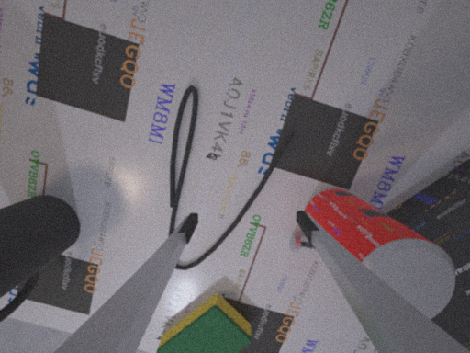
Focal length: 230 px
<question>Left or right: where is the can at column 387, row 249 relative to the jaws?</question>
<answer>right</answer>
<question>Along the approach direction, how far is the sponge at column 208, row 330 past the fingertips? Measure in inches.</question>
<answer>~3.1 in</answer>
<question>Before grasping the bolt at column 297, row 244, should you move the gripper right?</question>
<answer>yes</answer>
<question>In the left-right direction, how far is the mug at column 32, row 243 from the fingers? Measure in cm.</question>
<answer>left by 19.6 cm</answer>
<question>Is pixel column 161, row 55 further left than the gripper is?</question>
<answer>yes</answer>
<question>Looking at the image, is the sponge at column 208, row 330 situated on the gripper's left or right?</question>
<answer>left</answer>
